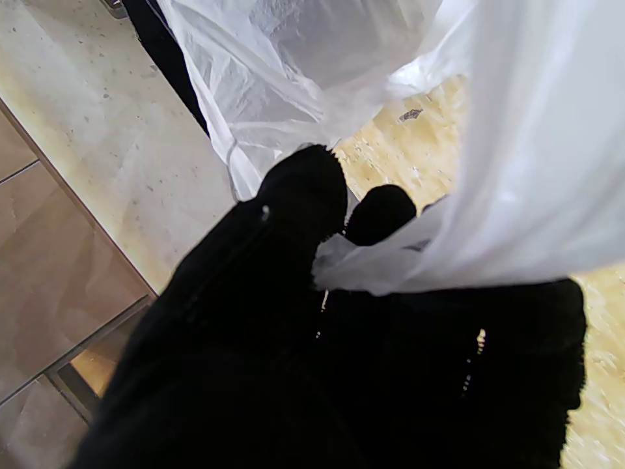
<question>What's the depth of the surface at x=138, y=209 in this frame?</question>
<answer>0.491 meters.</answer>
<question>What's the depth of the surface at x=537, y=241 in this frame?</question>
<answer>0.085 meters.</answer>
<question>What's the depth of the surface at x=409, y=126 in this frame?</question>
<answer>0.323 meters.</answer>
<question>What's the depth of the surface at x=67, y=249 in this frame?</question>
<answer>0.456 meters.</answer>
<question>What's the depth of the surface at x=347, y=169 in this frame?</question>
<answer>0.497 meters.</answer>
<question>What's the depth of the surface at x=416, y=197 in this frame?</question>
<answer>0.391 meters.</answer>
